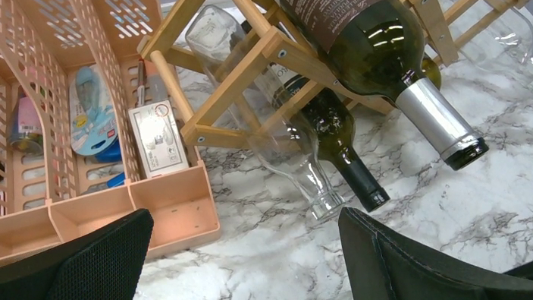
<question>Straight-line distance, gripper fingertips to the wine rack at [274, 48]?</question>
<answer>152 mm</answer>
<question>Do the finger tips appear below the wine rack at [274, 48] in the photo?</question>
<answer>Yes</answer>
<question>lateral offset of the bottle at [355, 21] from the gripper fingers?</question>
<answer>Right 80 mm</answer>
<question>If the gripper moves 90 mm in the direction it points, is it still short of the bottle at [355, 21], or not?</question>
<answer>Yes</answer>
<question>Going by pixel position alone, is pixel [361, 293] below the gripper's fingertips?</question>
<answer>Yes</answer>
